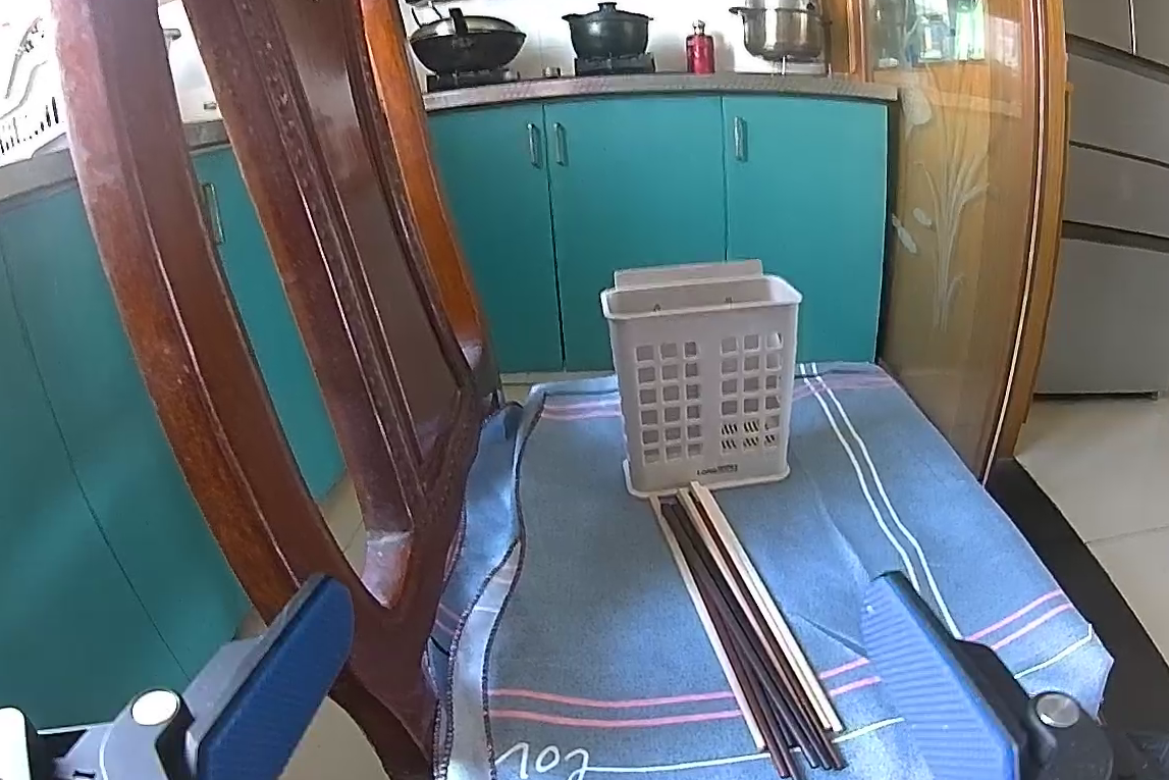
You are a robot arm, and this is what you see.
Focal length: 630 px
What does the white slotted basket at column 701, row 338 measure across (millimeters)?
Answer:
Something like 134 mm.
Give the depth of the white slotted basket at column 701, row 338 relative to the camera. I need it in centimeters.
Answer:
That's 44.1 cm.
